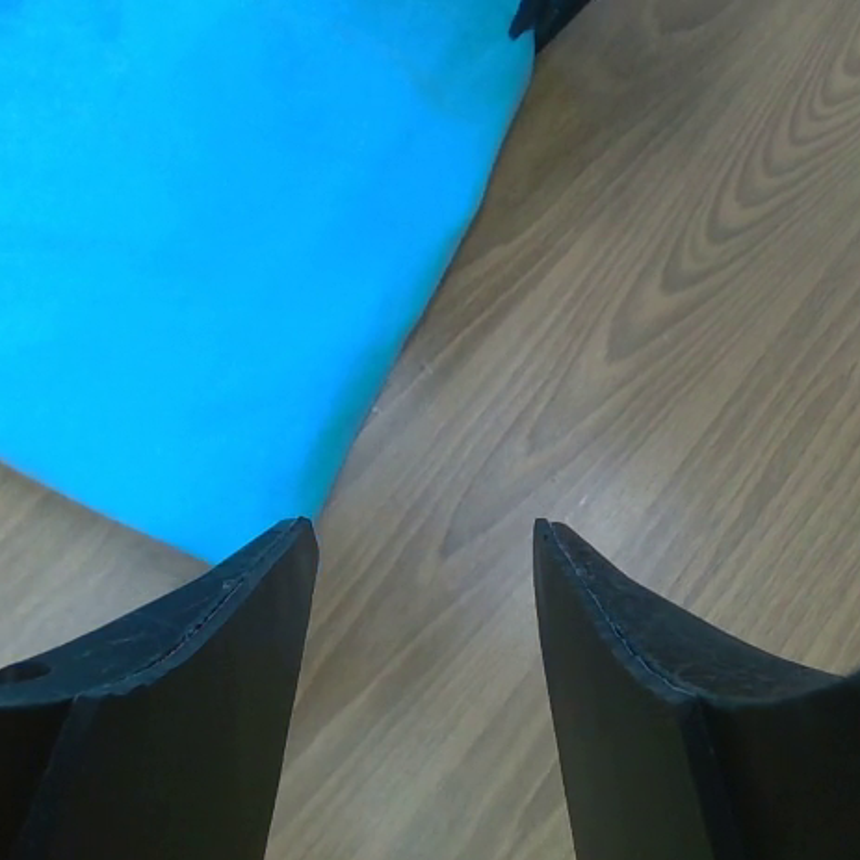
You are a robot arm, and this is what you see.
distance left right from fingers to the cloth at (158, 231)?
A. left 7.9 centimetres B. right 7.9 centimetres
A.
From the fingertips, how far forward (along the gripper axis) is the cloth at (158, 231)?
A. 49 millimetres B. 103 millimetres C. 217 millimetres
B.
